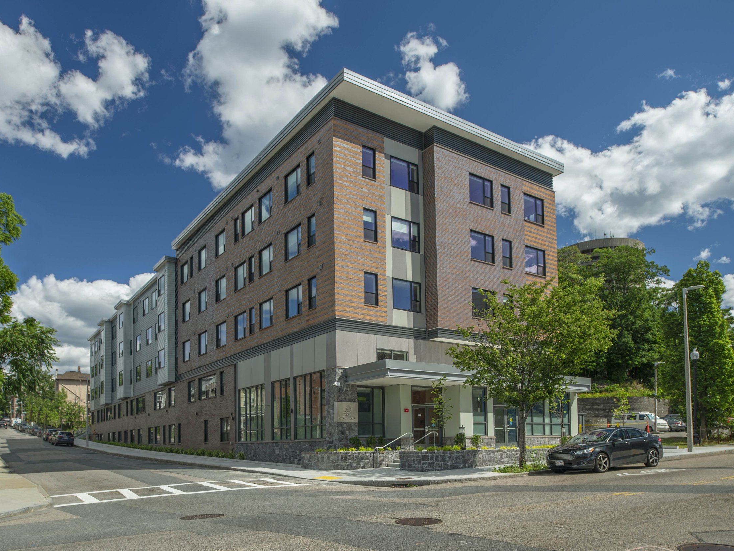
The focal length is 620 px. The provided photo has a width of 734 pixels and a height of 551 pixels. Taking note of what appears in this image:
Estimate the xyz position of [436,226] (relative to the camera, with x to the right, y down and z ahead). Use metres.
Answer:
(3.63, -2.53, 32.09)

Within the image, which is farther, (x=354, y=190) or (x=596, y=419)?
(x=596, y=419)

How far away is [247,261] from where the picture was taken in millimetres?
39535

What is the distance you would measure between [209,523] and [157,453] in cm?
3944

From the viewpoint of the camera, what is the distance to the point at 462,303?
106ft

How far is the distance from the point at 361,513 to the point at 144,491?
10.2 meters

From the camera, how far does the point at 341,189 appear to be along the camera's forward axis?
29975 mm

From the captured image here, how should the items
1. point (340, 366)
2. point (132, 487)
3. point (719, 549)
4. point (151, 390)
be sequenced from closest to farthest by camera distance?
point (719, 549), point (132, 487), point (340, 366), point (151, 390)

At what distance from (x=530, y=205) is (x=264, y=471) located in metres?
22.5

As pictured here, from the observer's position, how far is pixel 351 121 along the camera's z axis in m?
30.9

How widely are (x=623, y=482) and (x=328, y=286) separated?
1604 centimetres

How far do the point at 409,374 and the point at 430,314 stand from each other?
541 centimetres

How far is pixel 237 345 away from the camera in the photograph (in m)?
40.1

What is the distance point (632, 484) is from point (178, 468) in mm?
23816

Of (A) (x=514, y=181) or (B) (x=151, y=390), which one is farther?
(B) (x=151, y=390)

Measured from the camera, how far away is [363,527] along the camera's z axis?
10.6 m

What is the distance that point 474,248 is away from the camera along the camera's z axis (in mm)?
33828

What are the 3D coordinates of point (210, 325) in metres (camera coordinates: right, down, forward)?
(-11.55, 3.71, 45.29)

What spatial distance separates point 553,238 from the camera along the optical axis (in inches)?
1534

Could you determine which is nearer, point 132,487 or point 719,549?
point 719,549

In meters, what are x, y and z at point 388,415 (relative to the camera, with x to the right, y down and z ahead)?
(1.03, 6.80, 29.95)

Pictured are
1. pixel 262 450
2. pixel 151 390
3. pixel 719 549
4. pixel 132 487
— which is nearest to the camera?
pixel 719 549

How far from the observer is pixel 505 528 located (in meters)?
10.1
